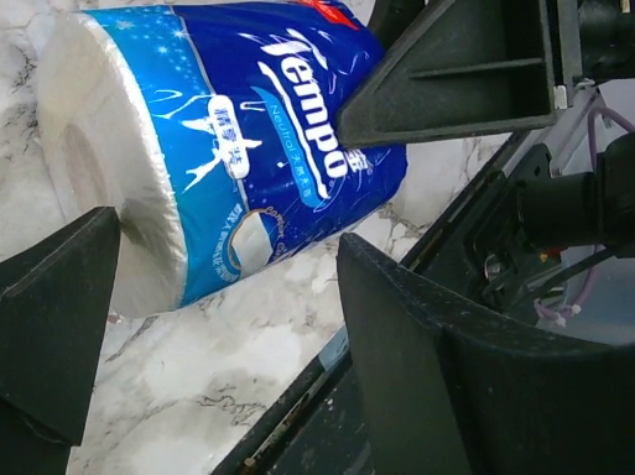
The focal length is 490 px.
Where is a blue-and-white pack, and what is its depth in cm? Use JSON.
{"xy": [245, 82], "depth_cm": 14.9}
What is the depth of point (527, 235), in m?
0.423
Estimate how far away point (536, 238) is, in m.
0.418
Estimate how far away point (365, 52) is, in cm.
18.6
